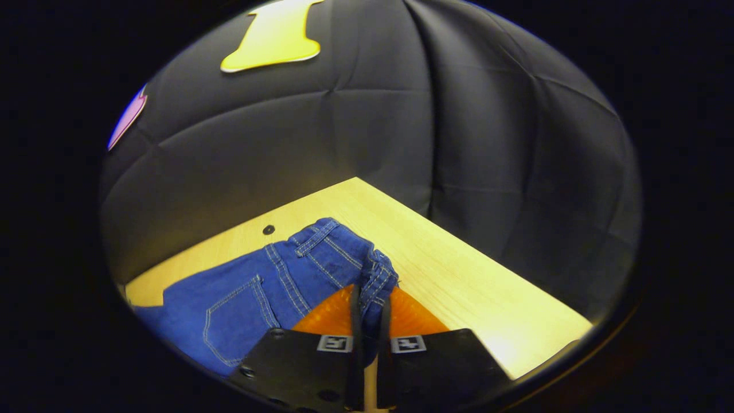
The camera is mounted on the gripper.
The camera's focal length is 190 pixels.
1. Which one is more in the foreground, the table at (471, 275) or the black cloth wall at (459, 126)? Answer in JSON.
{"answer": "table"}
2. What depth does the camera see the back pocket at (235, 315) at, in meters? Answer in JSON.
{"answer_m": 0.11}
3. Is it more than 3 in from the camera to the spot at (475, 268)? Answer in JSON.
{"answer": true}
